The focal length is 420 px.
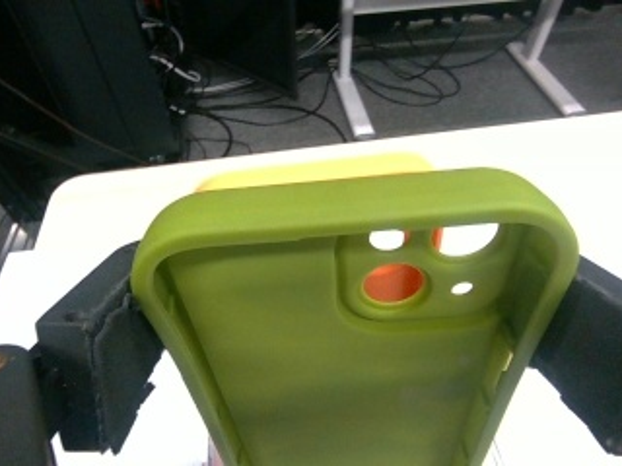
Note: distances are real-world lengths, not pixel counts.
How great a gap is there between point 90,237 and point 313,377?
11.28 inches

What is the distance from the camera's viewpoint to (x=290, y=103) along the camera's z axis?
1.526 m

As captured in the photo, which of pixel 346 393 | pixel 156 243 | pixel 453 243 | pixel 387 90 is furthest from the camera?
pixel 387 90

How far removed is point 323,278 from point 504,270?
0.035 metres

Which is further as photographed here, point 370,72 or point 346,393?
point 370,72

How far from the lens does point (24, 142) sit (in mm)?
1032

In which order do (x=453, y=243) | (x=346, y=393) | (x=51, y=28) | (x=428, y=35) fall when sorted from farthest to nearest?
1. (x=428, y=35)
2. (x=51, y=28)
3. (x=453, y=243)
4. (x=346, y=393)

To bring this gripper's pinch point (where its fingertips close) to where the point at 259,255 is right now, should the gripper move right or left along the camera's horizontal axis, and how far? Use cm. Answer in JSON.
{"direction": "left", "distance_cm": 1.7}

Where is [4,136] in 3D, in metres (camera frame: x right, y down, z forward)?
(-0.747, -0.235, 1.000)

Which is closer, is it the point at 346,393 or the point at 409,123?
the point at 346,393

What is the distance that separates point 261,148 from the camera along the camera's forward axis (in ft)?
4.530

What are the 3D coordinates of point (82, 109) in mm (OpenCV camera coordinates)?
(-605, -327, 1094)

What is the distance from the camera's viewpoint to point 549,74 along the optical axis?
61.59 inches

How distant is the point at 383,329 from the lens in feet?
0.289

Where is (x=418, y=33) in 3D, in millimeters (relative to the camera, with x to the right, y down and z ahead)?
(466, -863, 1822)

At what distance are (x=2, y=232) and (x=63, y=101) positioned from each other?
421 mm

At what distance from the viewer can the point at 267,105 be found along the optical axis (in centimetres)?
152.2

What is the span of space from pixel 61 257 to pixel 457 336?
28.5 cm

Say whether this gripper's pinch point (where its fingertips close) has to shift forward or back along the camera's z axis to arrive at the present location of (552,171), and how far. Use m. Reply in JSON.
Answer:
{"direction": "forward", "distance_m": 0.248}

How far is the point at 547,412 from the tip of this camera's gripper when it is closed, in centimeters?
17.5

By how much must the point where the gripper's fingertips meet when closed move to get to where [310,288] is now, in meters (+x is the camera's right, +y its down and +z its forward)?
(-0.008, 0.004, -0.033)

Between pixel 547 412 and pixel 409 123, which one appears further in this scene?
pixel 409 123

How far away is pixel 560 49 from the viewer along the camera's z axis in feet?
5.662

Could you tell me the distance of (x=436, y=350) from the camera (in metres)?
0.091

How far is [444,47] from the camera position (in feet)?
5.740

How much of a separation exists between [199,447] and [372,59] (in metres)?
1.722

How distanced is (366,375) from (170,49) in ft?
4.879
